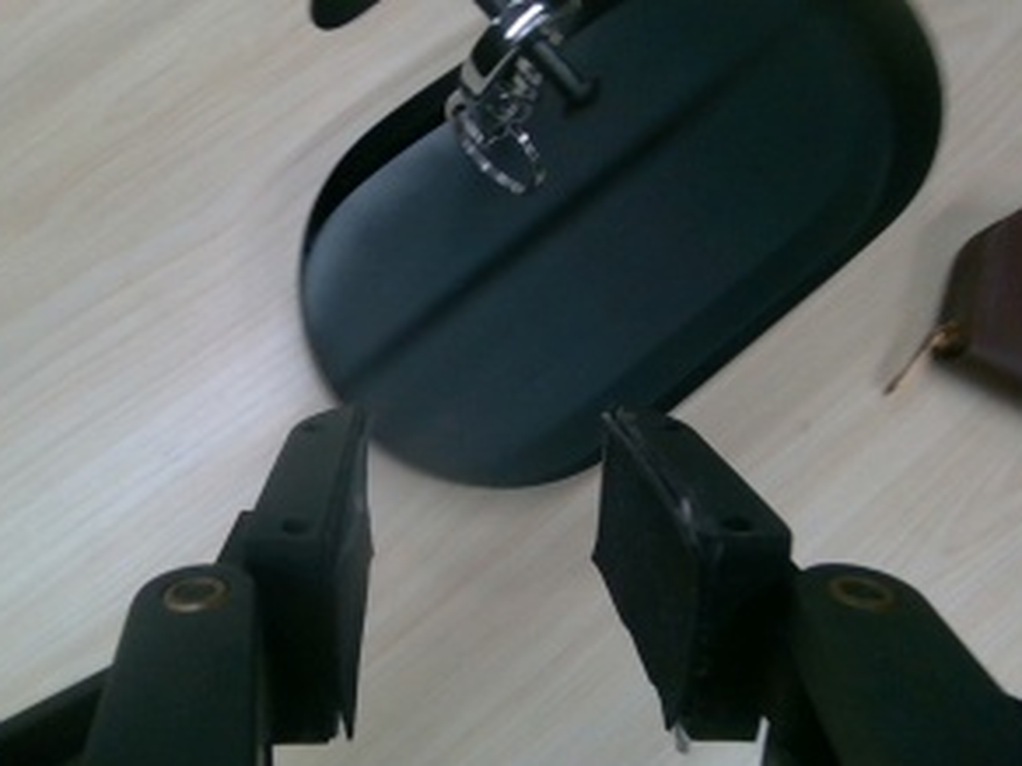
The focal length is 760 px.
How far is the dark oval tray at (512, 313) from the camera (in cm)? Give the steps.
Actual size ≈ 13.6 cm
Edges: (548, 97), (731, 357)
Apparent size = √((731 - 548)² + (357 - 97)²) = 318 px
Distance = focal length × actual size / apparent size = 760 × 13.6 / 318 = 32.5 cm
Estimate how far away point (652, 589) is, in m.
0.086
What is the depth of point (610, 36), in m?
0.330
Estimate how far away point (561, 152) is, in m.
0.322
